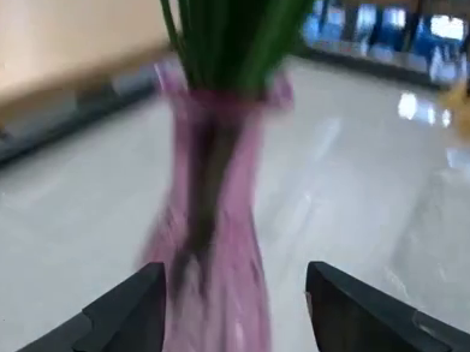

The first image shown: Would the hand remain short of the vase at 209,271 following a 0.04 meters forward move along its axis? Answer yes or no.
no

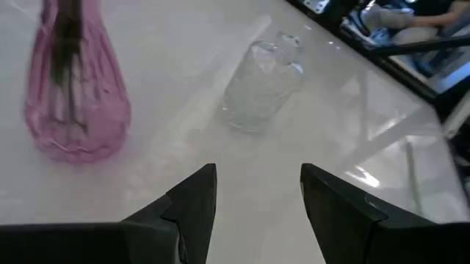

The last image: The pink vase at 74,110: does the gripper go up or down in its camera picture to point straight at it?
up

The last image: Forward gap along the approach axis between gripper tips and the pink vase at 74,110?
0.060 meters

